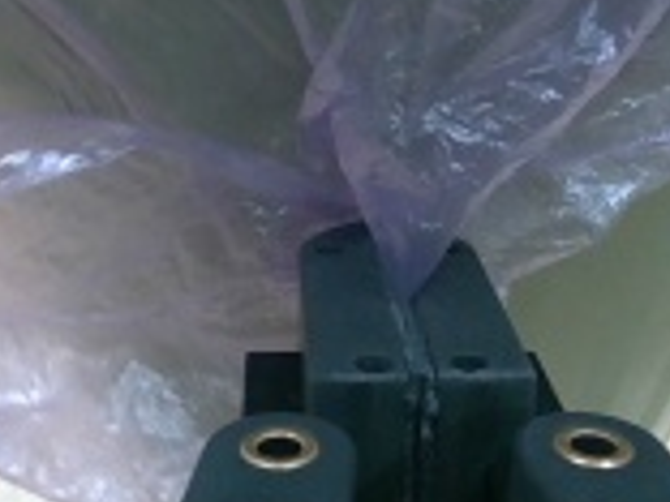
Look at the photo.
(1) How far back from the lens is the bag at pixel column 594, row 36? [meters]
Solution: 0.110 m
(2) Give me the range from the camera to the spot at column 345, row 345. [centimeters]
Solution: 8.9 cm
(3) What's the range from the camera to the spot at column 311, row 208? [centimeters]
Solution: 13.5 cm
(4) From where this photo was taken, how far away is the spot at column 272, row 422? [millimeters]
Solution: 79 mm
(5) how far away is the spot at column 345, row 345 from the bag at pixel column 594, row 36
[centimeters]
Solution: 4.9 cm
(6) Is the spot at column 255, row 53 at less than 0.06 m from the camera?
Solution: No
